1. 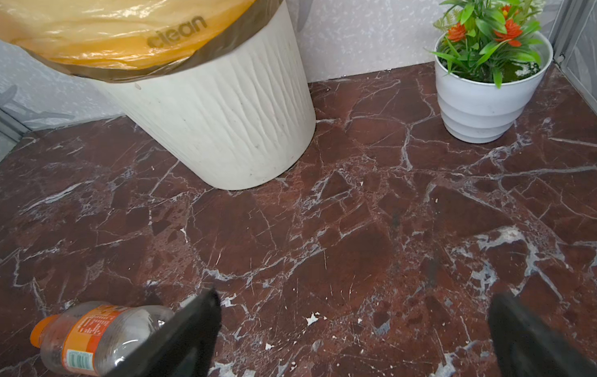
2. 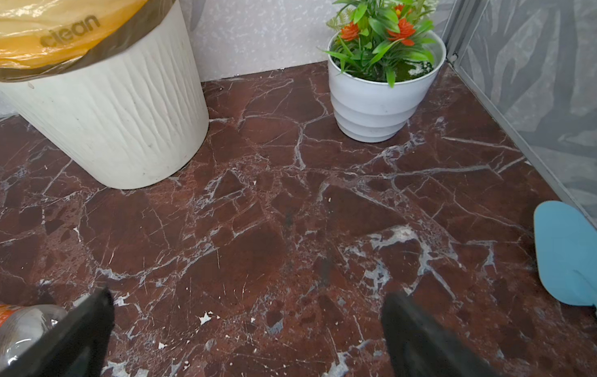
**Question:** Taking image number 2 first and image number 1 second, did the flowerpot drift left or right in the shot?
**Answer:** right

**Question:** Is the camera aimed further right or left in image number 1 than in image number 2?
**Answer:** left

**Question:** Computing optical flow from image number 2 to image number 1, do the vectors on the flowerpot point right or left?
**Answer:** right

